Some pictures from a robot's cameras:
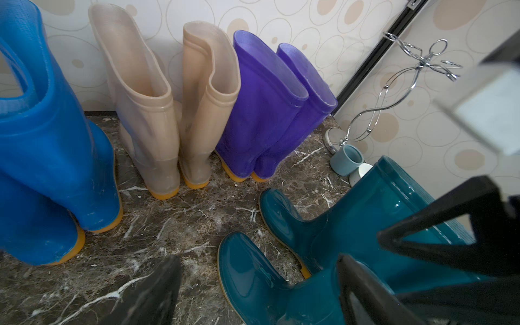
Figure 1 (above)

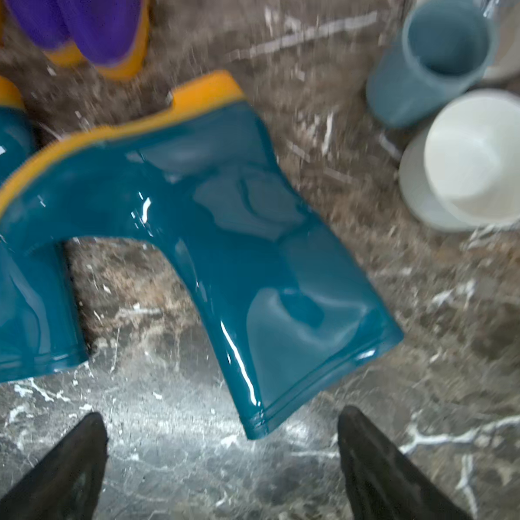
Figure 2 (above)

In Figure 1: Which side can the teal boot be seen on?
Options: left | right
right
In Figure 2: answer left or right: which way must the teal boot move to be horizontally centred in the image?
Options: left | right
right
